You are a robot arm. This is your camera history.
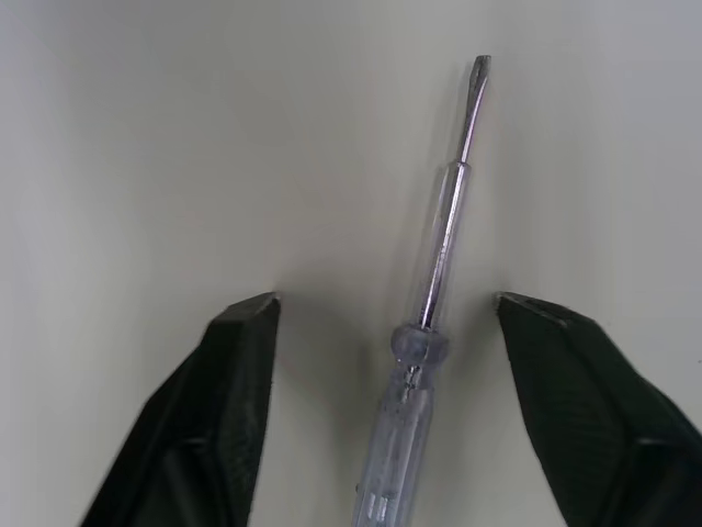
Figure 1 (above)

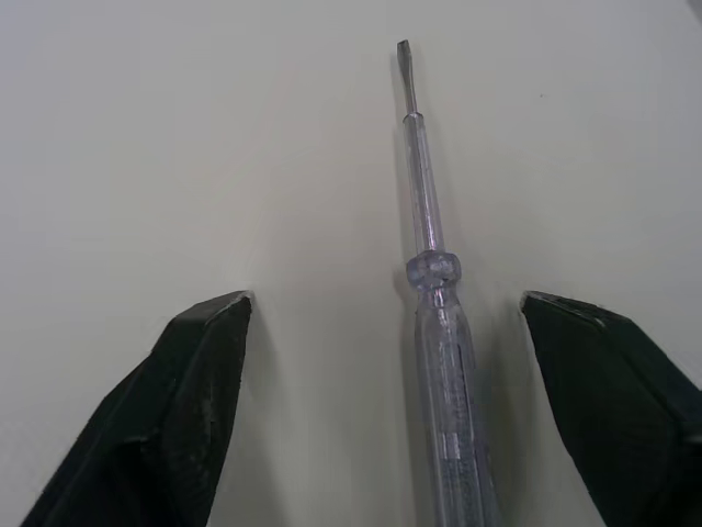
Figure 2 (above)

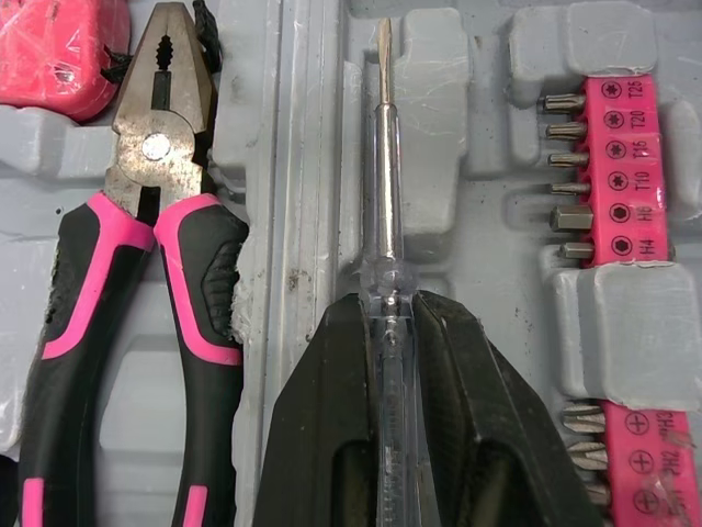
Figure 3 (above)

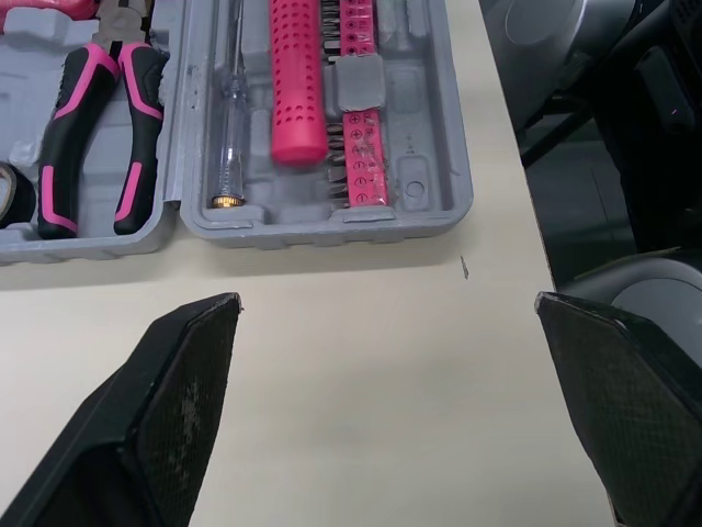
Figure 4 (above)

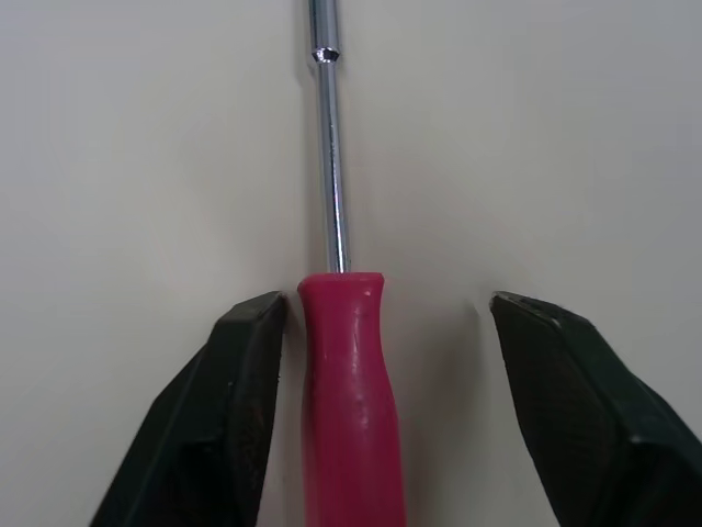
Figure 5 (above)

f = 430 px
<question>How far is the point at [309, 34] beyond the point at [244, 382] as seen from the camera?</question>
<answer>1.8 inches.</answer>
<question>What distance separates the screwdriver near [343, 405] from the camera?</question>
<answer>3.4 inches.</answer>
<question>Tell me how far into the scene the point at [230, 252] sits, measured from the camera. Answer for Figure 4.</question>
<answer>7.4 inches.</answer>
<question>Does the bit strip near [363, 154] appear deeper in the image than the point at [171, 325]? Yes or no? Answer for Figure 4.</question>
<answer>Yes.</answer>
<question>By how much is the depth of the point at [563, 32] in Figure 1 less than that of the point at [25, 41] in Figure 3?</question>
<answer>1.1 inches.</answer>
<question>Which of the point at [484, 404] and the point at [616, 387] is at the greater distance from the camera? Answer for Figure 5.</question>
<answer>The point at [484, 404].</answer>
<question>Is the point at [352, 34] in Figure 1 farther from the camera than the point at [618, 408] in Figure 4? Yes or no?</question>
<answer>Yes.</answer>
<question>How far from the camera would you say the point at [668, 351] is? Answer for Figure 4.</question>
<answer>2.6 inches.</answer>
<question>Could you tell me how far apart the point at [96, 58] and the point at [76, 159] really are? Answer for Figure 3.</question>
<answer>1.2 inches.</answer>
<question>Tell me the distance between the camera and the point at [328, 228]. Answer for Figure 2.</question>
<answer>4.2 inches.</answer>
